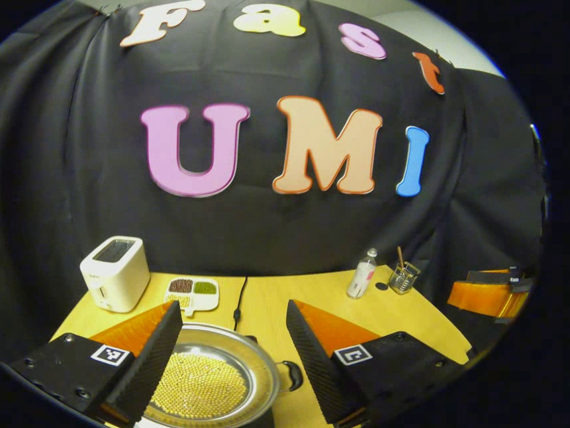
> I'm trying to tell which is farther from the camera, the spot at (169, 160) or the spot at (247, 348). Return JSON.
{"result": "spot at (169, 160)"}
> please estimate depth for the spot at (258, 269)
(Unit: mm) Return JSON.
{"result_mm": 678}
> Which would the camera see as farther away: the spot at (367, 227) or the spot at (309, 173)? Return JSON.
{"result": "spot at (367, 227)"}
